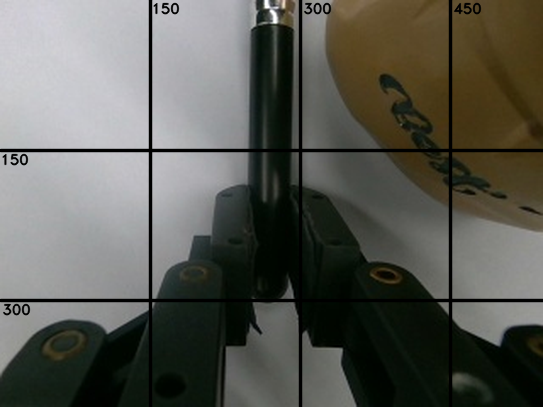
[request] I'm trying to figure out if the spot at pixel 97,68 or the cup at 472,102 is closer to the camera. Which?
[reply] The cup at 472,102 is closer to the camera.
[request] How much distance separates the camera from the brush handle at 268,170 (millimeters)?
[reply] About 86mm.
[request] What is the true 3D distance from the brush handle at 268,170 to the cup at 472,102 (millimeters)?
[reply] Approximately 42mm.
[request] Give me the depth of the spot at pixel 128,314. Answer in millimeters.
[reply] Somewhere near 108mm.
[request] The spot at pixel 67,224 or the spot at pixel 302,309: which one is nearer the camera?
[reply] The spot at pixel 302,309.
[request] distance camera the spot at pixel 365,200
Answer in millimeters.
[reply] Depth: 112mm.
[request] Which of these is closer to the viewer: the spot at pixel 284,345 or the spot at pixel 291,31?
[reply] The spot at pixel 291,31, by the look of it.
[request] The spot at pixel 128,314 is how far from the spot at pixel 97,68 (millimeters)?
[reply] 74mm
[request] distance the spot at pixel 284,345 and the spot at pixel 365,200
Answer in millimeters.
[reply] 50mm
